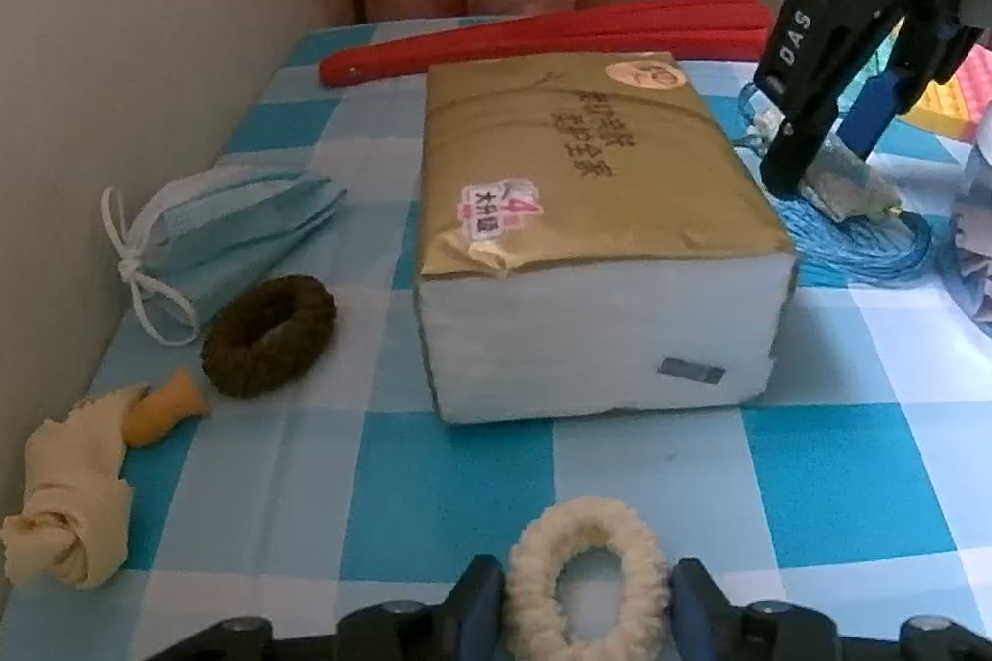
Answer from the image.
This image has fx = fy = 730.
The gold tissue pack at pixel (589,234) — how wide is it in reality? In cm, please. 9.2cm
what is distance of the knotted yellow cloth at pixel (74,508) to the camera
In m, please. 0.153m
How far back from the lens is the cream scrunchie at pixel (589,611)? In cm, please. 16.7cm
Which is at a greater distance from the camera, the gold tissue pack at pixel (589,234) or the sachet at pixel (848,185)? the sachet
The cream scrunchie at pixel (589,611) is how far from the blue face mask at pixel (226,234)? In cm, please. 18.1cm
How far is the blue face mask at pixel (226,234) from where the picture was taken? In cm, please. 23.3cm
